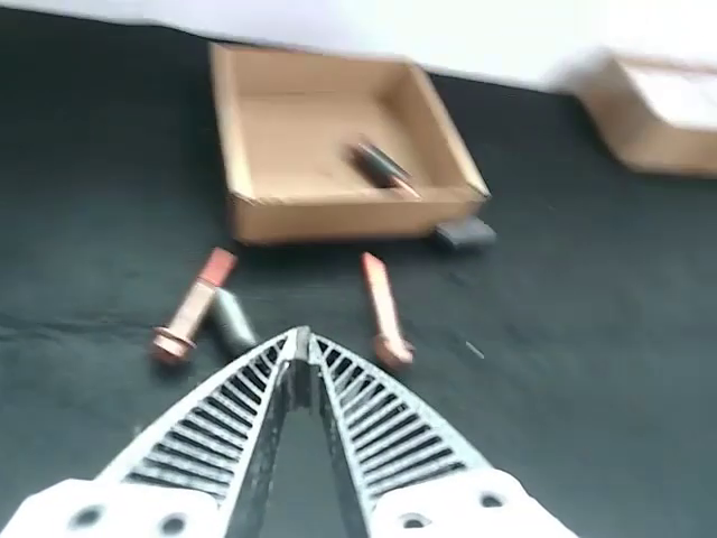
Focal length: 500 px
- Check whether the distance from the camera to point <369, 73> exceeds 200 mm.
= yep
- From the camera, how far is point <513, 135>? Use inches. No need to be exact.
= 20
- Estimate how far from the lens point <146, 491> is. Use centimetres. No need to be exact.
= 8
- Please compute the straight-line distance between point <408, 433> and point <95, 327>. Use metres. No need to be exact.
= 0.25
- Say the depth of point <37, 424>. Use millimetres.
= 247
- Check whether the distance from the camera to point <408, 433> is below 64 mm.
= nope
